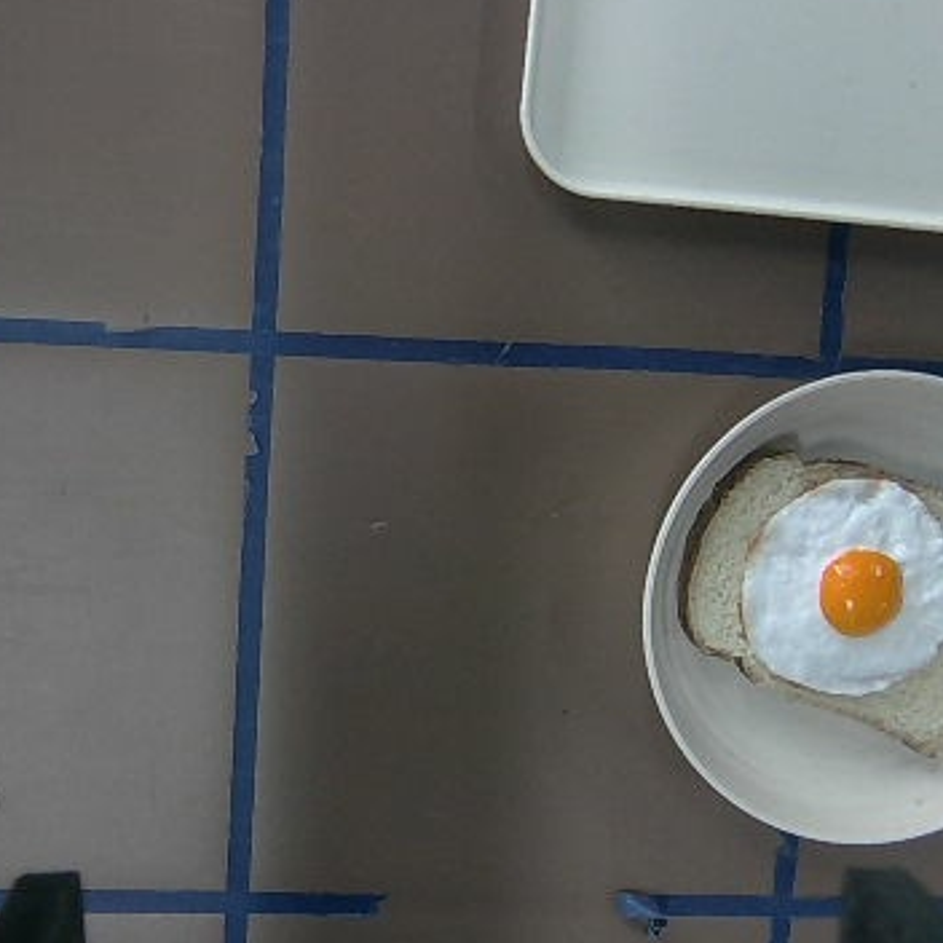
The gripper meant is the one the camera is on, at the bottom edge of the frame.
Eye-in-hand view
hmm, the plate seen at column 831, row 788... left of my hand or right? right
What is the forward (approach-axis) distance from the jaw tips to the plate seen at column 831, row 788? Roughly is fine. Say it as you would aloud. three hundred sixty-four millimetres
